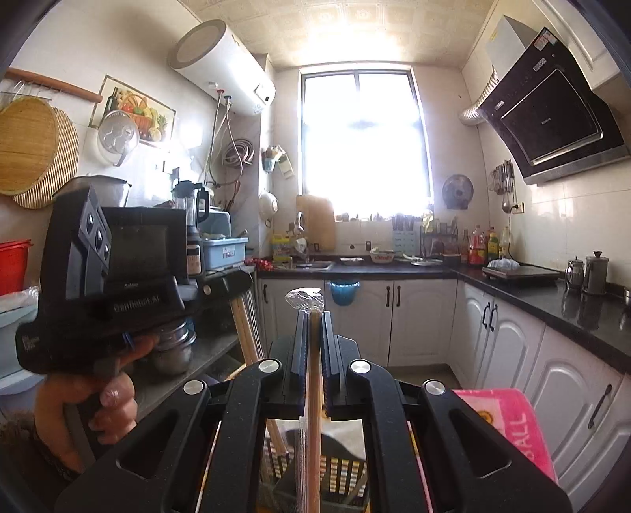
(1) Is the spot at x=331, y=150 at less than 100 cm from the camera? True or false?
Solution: false
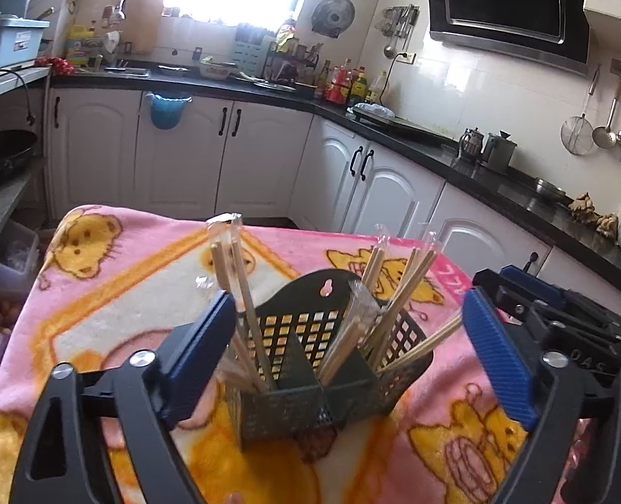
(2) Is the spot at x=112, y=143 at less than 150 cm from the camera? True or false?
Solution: true
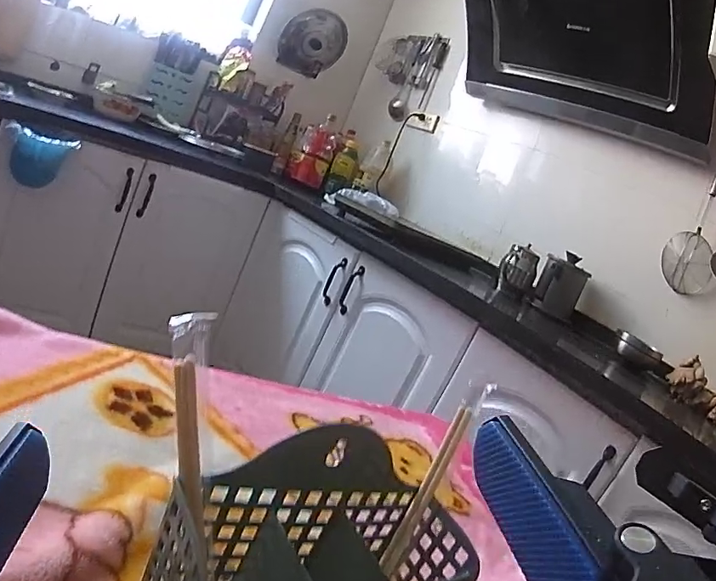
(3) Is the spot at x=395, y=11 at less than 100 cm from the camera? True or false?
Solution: false
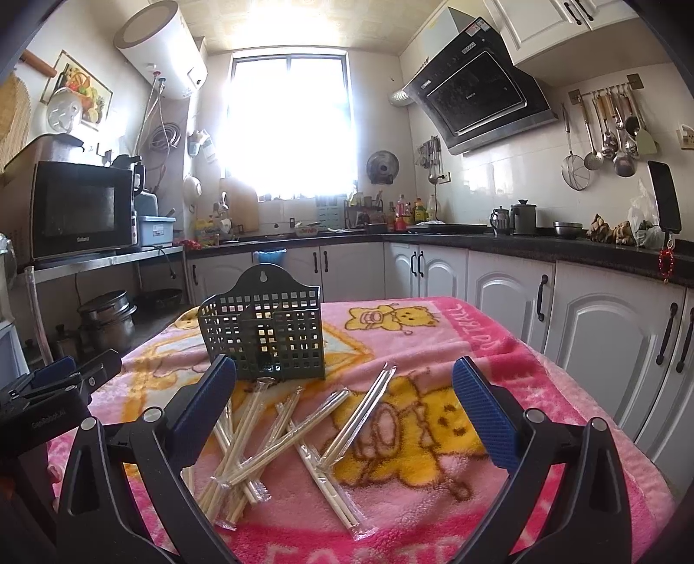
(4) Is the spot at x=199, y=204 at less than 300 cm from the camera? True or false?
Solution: true
